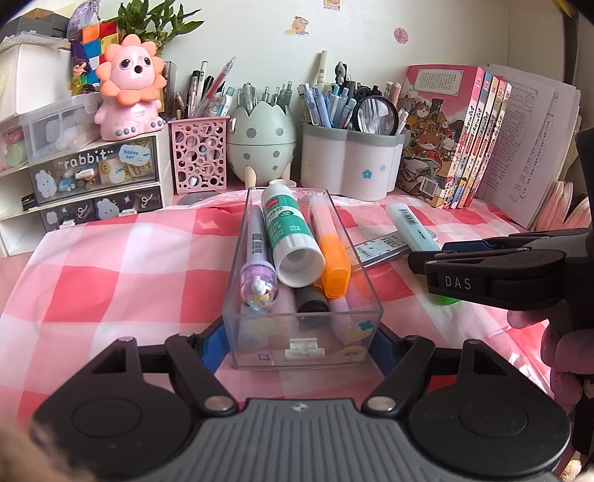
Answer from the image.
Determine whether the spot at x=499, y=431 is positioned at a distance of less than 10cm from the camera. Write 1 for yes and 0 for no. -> 1
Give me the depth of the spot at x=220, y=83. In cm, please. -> 28.6
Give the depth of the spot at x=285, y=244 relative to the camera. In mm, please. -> 159
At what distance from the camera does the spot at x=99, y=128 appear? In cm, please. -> 19.6
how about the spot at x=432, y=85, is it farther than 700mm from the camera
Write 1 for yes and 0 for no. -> 0
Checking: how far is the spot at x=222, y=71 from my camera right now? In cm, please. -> 27.8
